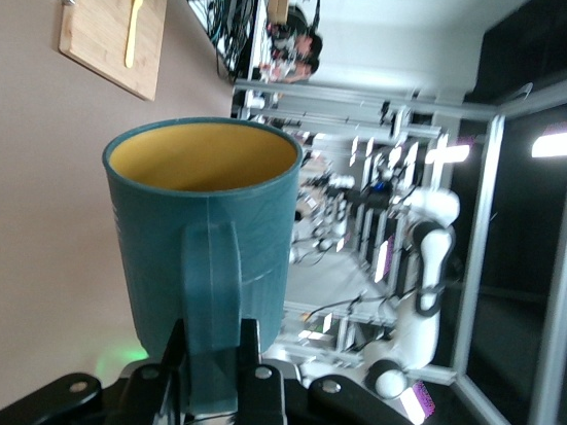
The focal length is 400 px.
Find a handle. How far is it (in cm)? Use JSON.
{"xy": [211, 257], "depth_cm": 12.1}
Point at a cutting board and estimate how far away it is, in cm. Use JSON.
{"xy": [95, 24], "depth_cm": 59.1}
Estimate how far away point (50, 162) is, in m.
0.554
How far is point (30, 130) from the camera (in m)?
0.501
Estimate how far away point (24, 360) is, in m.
0.556
